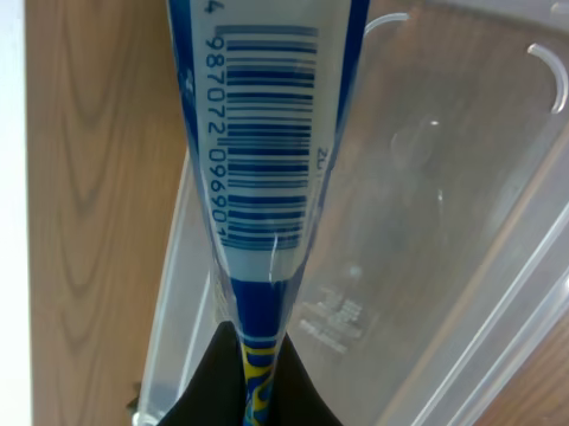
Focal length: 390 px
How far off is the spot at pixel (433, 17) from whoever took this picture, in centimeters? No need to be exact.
It's 19 centimeters away.
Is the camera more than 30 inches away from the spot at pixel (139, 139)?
No
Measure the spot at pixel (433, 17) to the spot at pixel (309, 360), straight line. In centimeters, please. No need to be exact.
They're about 23 centimeters apart.
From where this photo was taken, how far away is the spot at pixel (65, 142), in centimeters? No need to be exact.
Looks like 36 centimeters.
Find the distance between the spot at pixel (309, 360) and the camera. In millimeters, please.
About 279 millimeters.
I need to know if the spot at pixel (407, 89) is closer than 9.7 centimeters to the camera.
No
